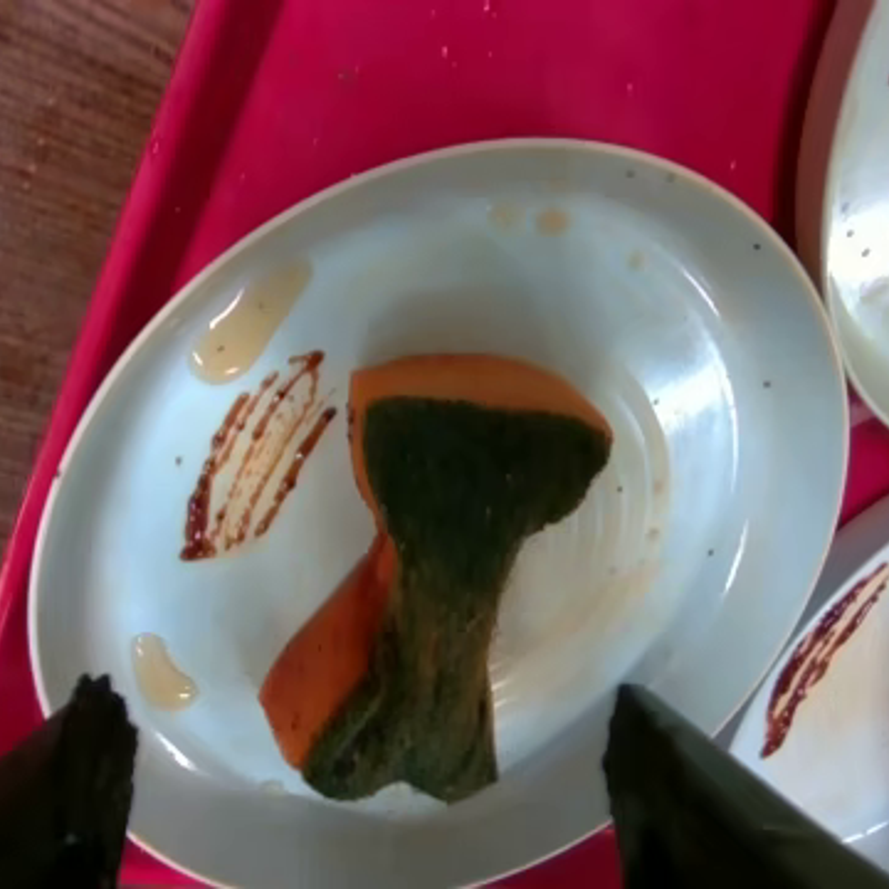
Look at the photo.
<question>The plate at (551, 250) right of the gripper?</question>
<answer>Yes</answer>
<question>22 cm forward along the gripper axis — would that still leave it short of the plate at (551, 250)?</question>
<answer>No</answer>
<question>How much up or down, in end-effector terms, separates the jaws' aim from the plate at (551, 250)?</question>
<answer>Up: 3.6 cm</answer>
